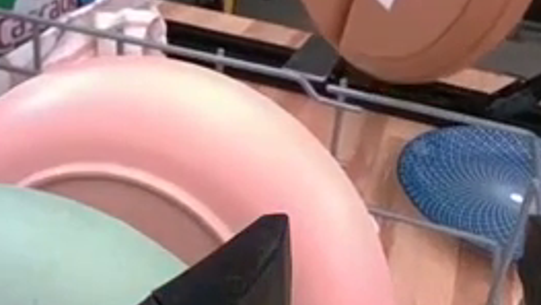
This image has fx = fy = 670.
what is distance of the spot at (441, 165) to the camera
0.590 m.
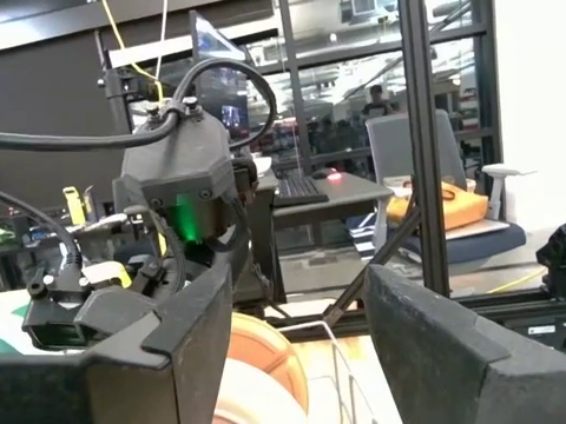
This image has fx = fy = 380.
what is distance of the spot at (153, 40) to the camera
3.011 m.
